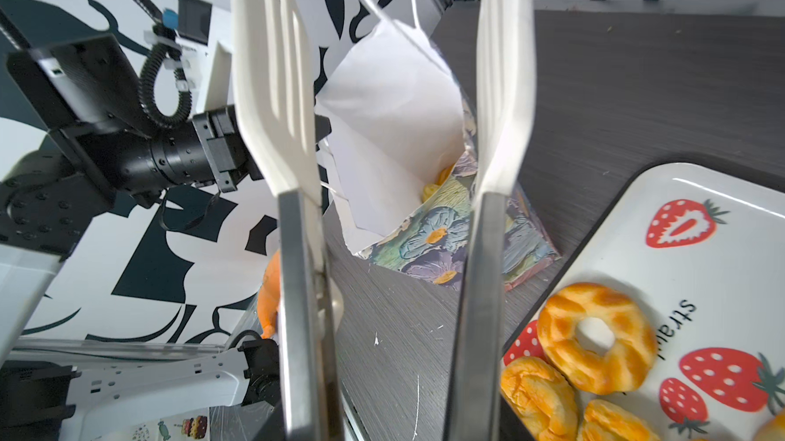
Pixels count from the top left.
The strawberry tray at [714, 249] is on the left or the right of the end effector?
right
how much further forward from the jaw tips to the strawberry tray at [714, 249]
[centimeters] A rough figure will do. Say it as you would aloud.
eighteen centimetres
